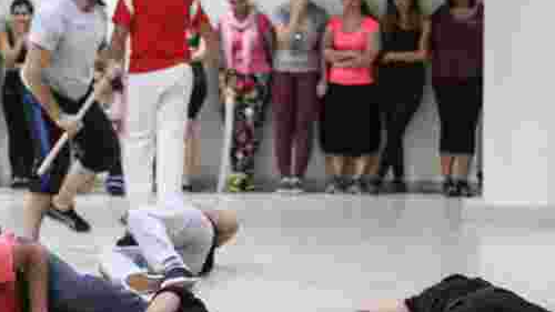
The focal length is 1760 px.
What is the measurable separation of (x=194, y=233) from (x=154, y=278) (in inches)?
35.5

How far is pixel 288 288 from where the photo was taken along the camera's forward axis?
362 inches

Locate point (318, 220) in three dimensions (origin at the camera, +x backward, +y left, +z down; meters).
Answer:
(-13.67, -0.31, 0.50)

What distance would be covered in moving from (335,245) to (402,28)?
6.69 metres

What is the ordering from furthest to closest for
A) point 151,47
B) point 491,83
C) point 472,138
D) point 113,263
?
point 472,138
point 491,83
point 151,47
point 113,263

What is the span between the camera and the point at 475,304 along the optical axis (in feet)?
22.7

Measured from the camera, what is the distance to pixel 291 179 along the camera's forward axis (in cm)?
1763

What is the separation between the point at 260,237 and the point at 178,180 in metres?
2.02

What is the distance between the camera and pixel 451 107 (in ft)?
57.4

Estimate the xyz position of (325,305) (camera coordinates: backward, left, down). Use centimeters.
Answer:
(-847, -23, 72)

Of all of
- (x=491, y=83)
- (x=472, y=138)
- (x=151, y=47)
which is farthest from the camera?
(x=472, y=138)

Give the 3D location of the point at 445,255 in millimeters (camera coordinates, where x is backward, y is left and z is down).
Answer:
(-10848, -1035, 615)

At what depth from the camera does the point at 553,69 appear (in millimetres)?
13436

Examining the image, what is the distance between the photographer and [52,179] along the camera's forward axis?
36.4ft

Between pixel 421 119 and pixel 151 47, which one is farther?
pixel 421 119

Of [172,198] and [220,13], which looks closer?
[172,198]

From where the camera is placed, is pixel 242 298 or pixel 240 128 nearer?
pixel 242 298

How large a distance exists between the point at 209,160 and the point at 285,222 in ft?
17.7

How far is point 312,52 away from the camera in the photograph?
58.6 feet

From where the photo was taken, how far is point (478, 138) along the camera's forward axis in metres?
18.3

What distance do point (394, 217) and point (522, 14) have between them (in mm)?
1907

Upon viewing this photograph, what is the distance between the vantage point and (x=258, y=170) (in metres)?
18.7

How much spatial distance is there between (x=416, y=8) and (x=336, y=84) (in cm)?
116
